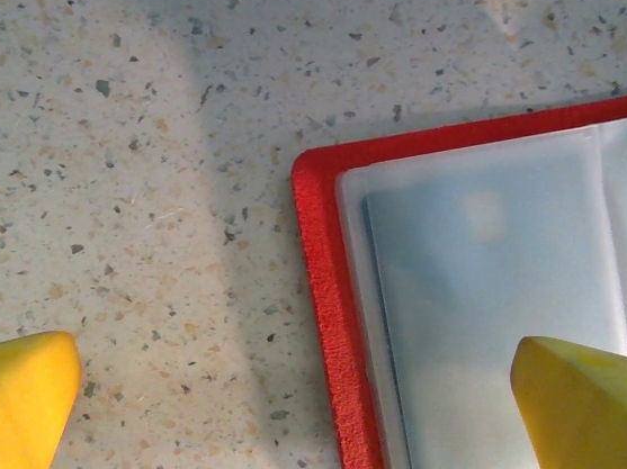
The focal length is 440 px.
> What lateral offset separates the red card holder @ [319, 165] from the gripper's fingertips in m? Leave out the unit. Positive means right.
0.006
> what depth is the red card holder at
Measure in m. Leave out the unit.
0.104
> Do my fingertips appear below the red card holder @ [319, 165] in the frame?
yes
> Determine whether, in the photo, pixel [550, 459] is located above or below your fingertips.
below
